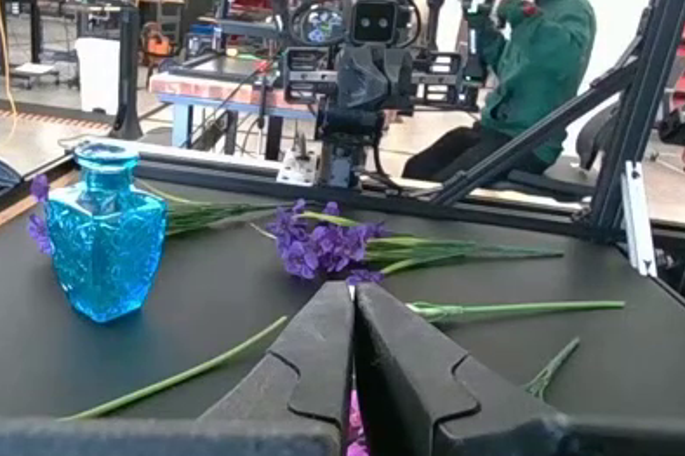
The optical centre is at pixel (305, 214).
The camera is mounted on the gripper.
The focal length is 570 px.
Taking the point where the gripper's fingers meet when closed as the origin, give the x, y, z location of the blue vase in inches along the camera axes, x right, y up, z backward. (-6.2, 0.6, -12.2)
